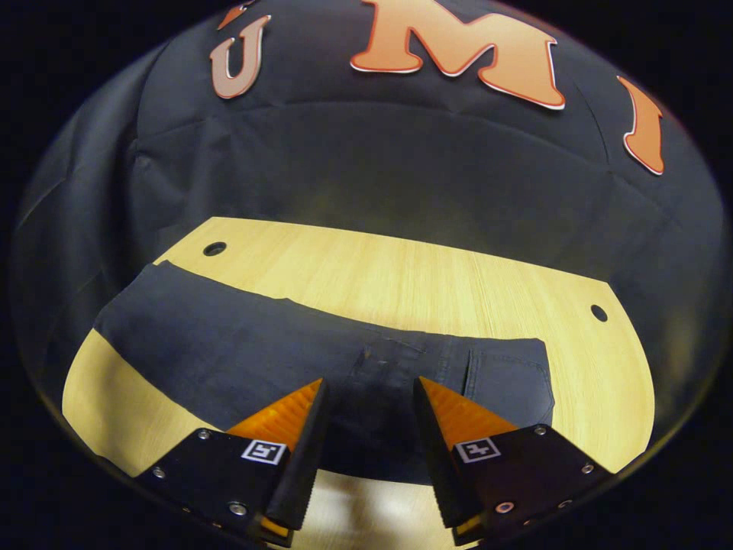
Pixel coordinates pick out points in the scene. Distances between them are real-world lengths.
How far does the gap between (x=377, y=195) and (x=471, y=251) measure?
0.25 meters

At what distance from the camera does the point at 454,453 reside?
6.1cm

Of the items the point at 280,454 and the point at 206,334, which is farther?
the point at 206,334

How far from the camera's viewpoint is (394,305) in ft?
1.25

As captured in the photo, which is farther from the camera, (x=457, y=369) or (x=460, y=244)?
(x=460, y=244)

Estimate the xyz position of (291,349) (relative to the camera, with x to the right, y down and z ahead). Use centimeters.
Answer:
(-9.3, 10.4, 28.1)

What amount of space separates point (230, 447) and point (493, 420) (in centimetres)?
11.1

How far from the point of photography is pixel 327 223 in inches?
22.24

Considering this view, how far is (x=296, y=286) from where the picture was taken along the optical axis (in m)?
0.41

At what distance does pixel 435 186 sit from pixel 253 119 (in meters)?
0.42

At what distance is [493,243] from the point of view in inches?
19.09

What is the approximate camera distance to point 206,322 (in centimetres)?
29.7

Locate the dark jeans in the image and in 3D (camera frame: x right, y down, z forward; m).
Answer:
[243, 344], at (-0.160, 0.100, 0.278)

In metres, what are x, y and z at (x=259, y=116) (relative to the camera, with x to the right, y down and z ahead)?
(-0.222, -0.378, 0.375)

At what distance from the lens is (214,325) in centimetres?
29.6

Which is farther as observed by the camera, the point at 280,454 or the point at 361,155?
the point at 361,155

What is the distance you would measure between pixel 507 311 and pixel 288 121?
0.58 metres

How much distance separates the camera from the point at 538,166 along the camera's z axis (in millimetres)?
321
